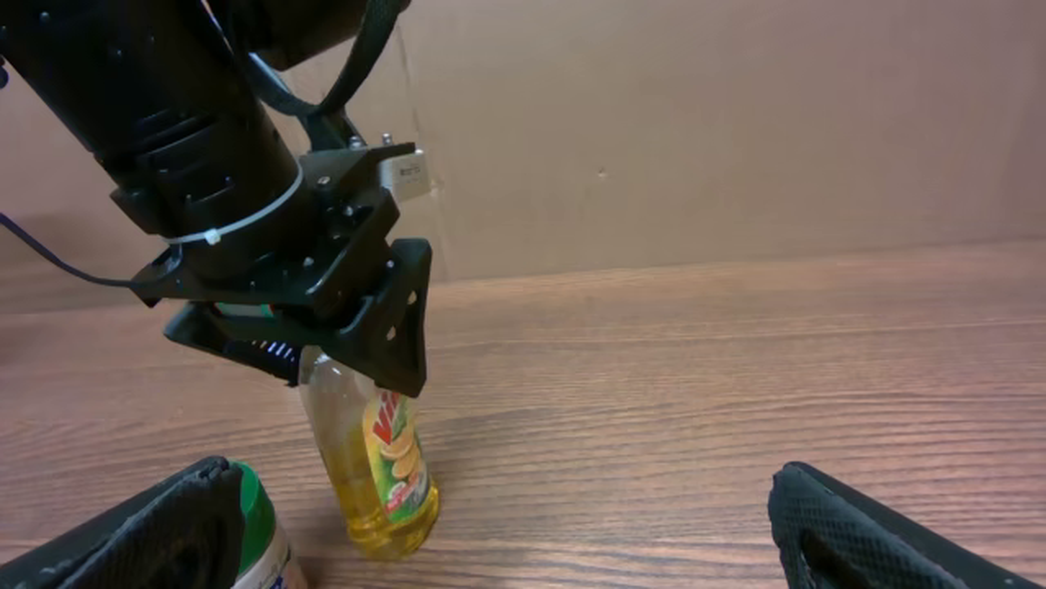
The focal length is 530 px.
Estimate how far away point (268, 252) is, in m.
0.196
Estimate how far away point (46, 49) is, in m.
0.144
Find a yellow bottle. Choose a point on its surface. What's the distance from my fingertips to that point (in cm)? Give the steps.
Where the fingertips would meet: pixel (517, 487), depth ≈ 9.5 cm
Yellow bottle: pixel (362, 416), depth ≈ 26.6 cm
Ahead = object depth - fingertip depth = 26.6 - 9.5 = 17.1 cm
Right of the fingertips ≈ -7.8 cm
Down from the fingertips ≈ 2.7 cm
Straight-line distance = sqrt(ahead^2 + right^2 + down^2) = sqrt(17.1^2 + (-7.8)^2 + 2.7^2) = 19.0 cm
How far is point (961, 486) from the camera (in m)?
0.298
